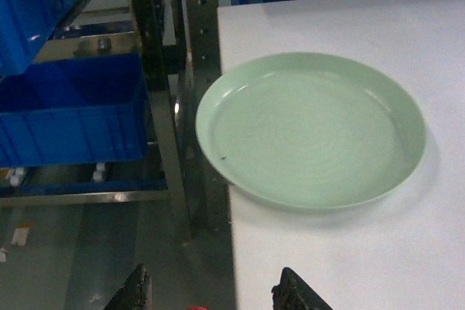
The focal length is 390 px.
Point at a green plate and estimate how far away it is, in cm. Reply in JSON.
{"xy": [310, 129], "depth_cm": 36.3}
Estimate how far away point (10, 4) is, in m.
0.477
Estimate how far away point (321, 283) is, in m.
0.278
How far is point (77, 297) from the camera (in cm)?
106.4
